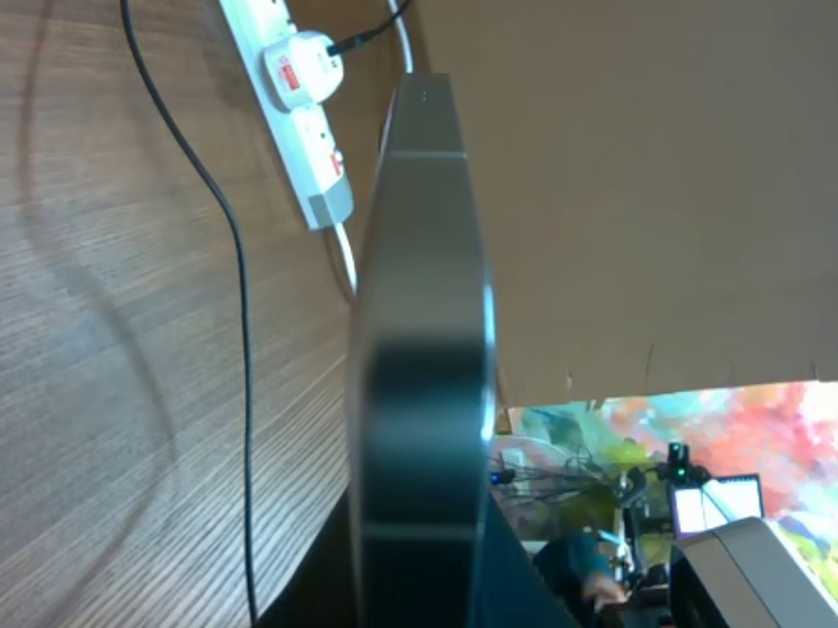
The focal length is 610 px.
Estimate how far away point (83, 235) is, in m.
0.31
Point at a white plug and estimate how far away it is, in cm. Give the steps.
Pixel: (304, 68)
Edge pixels: (274, 83), (332, 56)
Size in the image = sqrt((332 - 274)**2 + (83 - 56)**2) = 64 px
True size ~ 4.8 cm
Depth = focal length * true size / size in the image = 610 * 4.8 / 64 = 45.8 cm
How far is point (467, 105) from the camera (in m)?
0.84
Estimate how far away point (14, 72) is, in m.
0.29
